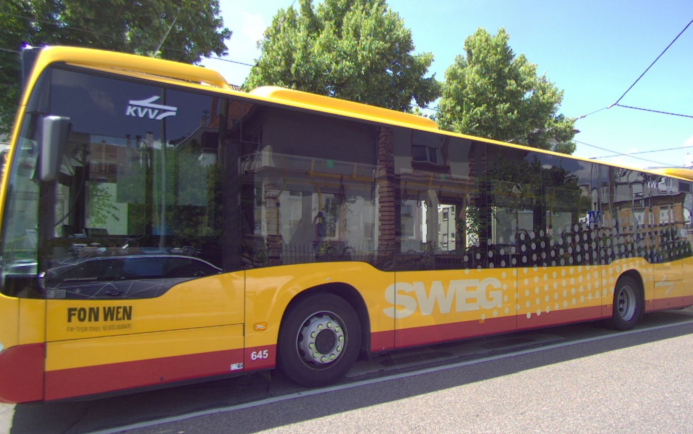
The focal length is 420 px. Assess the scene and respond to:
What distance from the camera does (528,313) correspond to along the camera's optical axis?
5.83m

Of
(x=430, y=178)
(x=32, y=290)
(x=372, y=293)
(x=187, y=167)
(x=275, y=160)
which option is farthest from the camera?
(x=430, y=178)

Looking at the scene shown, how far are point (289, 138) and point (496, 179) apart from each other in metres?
3.93

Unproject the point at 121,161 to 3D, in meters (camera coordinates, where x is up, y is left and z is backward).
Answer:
(0.44, 1.84, -3.55)

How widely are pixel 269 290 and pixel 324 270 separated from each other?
60 centimetres

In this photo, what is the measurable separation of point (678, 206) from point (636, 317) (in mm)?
2598

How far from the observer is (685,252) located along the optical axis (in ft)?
27.3

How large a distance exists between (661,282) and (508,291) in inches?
171

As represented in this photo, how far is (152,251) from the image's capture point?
3863 mm

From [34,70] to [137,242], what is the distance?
4.69ft

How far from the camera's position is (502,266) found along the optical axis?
5.66 meters

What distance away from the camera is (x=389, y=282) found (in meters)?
4.74

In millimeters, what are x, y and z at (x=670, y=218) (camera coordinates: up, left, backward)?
(-27, -6890, -8662)

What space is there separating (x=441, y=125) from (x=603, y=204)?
677cm

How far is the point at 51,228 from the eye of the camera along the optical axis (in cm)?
325

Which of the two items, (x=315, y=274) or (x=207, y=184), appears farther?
(x=315, y=274)

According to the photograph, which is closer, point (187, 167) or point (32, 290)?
point (32, 290)

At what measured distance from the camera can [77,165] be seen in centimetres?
542

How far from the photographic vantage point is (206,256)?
3734mm

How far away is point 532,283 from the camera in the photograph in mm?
5939

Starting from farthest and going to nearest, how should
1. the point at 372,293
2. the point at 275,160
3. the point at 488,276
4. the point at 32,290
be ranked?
the point at 275,160 > the point at 488,276 > the point at 372,293 > the point at 32,290

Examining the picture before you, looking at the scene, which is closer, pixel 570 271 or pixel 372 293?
pixel 372 293

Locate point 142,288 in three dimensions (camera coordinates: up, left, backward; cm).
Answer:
(-55, 164, -342)
